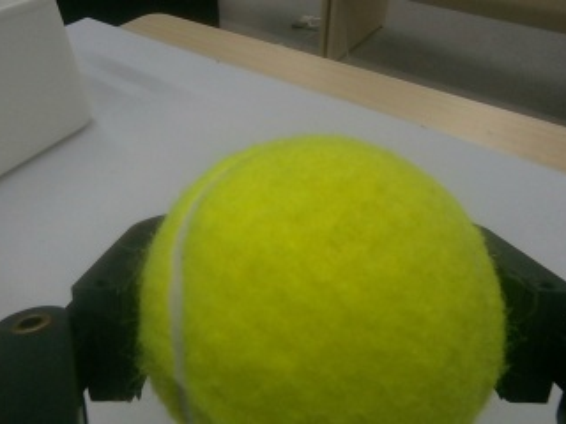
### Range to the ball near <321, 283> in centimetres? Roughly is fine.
approx. 5 cm

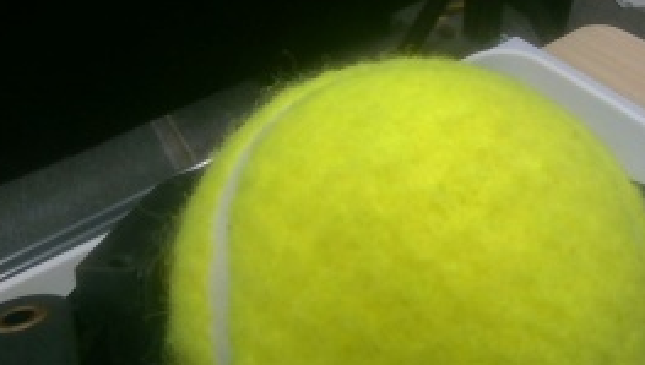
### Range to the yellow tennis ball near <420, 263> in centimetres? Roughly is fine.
approx. 5 cm

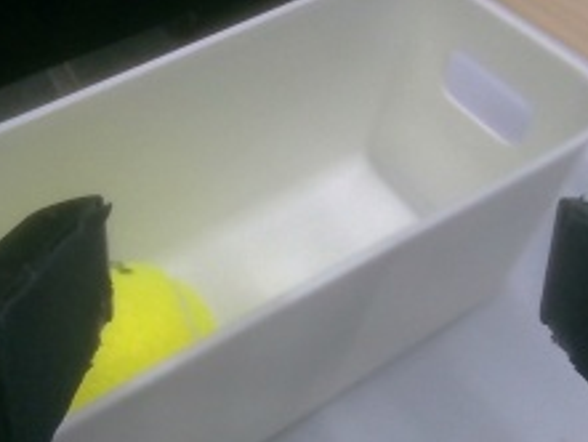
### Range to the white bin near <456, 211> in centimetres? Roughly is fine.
approx. 14 cm

